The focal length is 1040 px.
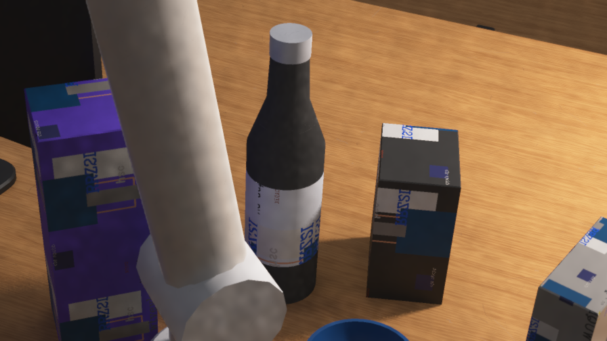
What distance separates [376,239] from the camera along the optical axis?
0.817 meters

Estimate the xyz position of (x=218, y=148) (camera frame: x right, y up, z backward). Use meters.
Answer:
(-0.050, 0.013, -0.612)

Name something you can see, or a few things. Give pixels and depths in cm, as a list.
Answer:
- box (413, 213): 79.9 cm
- bottle (286, 168): 76.4 cm

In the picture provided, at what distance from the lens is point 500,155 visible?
103.5 centimetres

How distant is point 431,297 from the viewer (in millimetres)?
846

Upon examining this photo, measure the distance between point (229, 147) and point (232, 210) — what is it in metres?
0.384

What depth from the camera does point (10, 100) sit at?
0.787 m

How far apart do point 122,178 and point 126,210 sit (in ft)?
0.087

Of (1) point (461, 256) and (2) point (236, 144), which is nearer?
(1) point (461, 256)

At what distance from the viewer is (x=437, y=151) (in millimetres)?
819

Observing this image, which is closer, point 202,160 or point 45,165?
point 202,160

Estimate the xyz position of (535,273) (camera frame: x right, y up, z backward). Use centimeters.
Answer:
(19.8, -8.8, -88.9)

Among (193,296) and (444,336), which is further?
(444,336)

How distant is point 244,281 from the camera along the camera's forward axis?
65.5 cm

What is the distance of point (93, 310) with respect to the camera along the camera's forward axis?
754mm

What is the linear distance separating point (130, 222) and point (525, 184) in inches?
17.04

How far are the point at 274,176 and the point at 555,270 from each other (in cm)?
23.6

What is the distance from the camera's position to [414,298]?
849 mm
